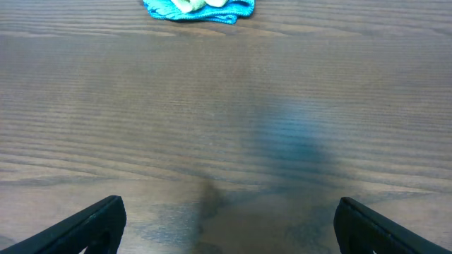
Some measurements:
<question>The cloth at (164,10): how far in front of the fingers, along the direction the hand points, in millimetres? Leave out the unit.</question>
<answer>237</answer>
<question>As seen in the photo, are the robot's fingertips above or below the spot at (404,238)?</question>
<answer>Above.</answer>
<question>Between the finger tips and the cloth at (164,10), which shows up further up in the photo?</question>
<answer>The cloth at (164,10).</answer>
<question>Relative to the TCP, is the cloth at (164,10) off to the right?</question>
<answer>Nope.</answer>
